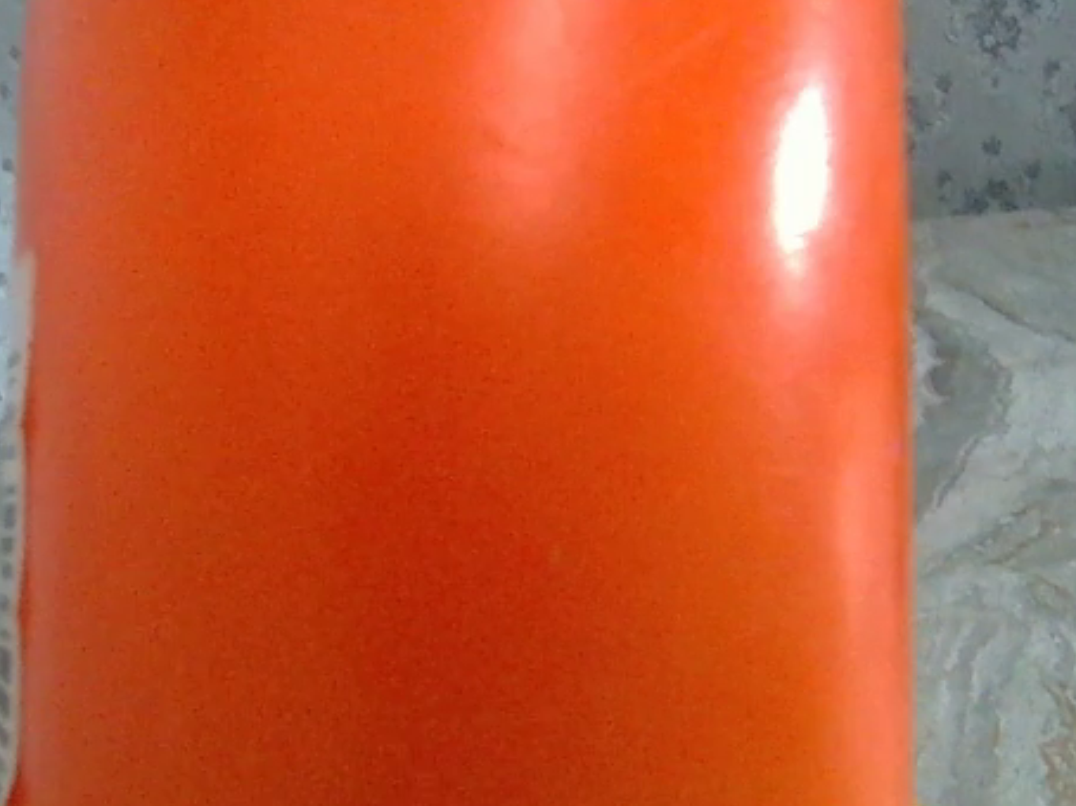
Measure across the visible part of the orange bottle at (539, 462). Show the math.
Physical size ≈ 4.9 cm
Endpoints: (27, 462), (906, 462)
Size in pixels = 906 − 27 = 879 px
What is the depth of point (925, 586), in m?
0.356
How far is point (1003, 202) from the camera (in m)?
0.635
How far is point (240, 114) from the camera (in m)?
0.046
